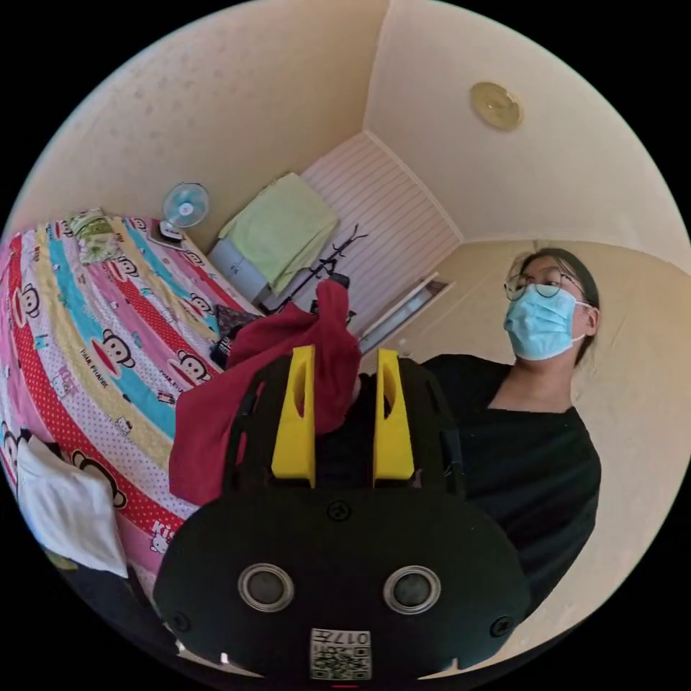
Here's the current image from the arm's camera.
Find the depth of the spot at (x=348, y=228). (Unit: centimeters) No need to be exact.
238 cm from the camera.
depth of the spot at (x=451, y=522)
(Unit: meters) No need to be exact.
It's about 0.04 m away.
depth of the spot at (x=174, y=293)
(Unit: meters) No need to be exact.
Close to 0.90 m.
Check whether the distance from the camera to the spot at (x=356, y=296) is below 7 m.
yes
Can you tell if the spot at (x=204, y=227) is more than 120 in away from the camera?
no
